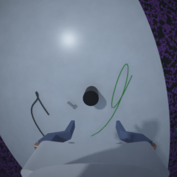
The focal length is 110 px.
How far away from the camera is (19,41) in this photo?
369 millimetres

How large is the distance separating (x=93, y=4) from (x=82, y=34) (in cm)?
12.7

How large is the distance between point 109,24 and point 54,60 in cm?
22.5

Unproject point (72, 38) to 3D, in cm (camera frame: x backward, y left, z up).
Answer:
(-35.8, 5.6, 17.0)

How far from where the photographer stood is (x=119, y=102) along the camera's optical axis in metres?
0.39

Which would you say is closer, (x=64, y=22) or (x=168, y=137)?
(x=64, y=22)

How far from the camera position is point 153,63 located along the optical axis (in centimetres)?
35.6

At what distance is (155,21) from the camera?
1040mm

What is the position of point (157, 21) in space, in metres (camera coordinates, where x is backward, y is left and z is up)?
(-1.037, -0.829, 0.815)

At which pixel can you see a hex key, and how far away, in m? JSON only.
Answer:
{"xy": [72, 105], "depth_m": 0.393}

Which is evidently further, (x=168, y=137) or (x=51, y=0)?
(x=168, y=137)

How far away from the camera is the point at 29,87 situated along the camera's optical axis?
0.40 metres

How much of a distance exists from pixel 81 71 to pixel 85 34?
125 mm

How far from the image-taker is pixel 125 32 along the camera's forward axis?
0.34 meters

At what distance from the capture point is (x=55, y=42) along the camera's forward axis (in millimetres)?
364

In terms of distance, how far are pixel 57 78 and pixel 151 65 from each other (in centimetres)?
33.7

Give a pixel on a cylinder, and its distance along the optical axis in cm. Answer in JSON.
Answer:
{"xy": [91, 96], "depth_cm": 30.8}

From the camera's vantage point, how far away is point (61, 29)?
0.35m
